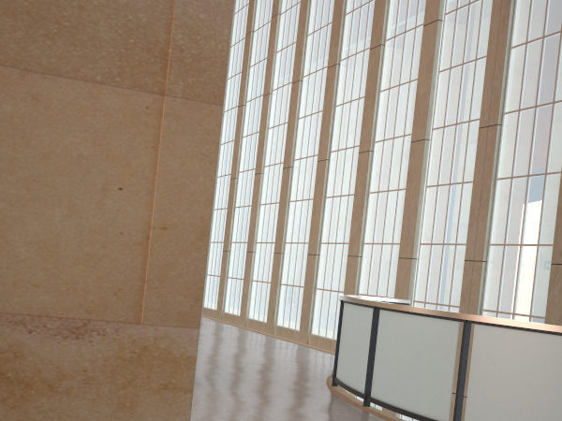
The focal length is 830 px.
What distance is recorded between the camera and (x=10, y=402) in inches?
272

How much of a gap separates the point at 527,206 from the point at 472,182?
2417mm

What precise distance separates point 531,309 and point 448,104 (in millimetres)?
7098

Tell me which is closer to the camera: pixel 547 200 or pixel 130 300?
pixel 130 300

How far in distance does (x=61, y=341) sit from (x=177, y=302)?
1085 mm

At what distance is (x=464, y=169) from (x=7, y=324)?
689 inches

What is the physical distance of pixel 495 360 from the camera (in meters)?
10.9

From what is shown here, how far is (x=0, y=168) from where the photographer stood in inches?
275

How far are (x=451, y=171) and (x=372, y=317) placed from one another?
10420 mm

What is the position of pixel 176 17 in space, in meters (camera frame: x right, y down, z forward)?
(-0.94, -1.72, 7.60)

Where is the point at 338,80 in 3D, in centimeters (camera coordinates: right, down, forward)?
(210, -470, 3081)

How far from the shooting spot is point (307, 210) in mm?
31843

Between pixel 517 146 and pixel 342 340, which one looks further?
pixel 517 146

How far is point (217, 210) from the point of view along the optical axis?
138ft

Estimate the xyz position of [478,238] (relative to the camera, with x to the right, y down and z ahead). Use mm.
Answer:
(5084, 723, 21472)

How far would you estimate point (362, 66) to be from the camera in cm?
2921

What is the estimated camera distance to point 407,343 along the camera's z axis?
1247 centimetres

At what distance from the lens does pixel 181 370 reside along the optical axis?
7.49m

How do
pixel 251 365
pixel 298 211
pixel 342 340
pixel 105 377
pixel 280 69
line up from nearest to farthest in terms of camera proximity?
pixel 105 377, pixel 342 340, pixel 251 365, pixel 298 211, pixel 280 69

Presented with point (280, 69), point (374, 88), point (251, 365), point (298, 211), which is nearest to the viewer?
point (251, 365)

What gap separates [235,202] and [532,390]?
29.9 m

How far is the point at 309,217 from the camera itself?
104 feet

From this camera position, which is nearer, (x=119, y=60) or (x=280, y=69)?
(x=119, y=60)
